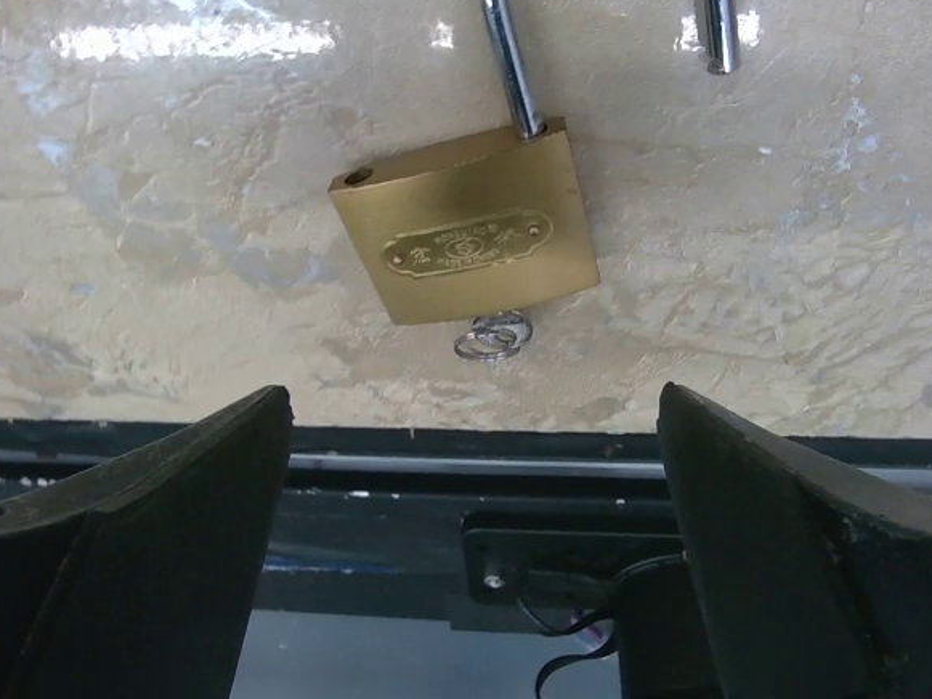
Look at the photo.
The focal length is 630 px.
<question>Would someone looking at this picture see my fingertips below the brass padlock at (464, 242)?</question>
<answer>Yes.</answer>
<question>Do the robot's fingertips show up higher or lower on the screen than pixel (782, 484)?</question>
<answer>In the picture, the robot's fingertips appear higher than pixel (782, 484).</answer>
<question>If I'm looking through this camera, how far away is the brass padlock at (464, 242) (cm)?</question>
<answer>17.6 centimetres.</answer>
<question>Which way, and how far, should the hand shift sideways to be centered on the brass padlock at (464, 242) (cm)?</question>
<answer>From here, 0.3 centimetres left.</answer>
